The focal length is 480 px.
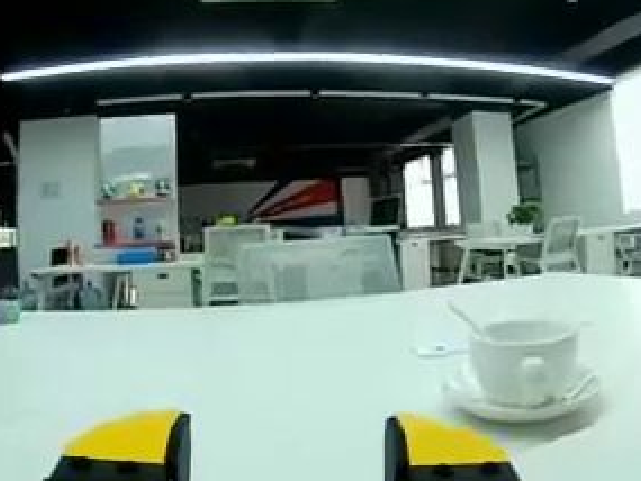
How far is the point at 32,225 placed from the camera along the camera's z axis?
15.670 feet

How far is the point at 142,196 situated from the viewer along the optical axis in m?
3.907

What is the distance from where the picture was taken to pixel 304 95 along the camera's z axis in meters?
5.344

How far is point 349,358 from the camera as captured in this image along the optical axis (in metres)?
0.622

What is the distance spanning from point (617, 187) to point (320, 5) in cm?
423.3

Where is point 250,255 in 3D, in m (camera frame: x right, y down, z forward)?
(-0.189, 0.041, 1.284)

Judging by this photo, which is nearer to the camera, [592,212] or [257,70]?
[257,70]

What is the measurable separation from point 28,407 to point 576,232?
429.2cm

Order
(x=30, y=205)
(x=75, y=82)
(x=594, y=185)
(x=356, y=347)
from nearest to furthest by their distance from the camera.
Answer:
1. (x=356, y=347)
2. (x=75, y=82)
3. (x=30, y=205)
4. (x=594, y=185)

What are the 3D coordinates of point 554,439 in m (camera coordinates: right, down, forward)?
(0.182, 0.154, 0.311)

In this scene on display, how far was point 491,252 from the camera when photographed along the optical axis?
4.381m

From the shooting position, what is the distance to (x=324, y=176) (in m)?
5.560

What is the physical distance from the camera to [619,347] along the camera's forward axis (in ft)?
1.653

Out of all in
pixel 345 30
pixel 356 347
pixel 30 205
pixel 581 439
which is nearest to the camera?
pixel 581 439

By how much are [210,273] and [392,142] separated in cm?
344.3

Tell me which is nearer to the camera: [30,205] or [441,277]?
[30,205]

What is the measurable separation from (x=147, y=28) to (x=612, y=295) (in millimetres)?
3498

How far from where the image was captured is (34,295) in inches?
124.72

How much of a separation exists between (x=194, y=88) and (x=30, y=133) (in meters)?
2.136

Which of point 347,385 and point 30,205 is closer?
point 347,385

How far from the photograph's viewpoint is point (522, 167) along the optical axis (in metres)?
6.646

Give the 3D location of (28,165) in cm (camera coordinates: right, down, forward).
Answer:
(-343.4, -84.6, 478.7)
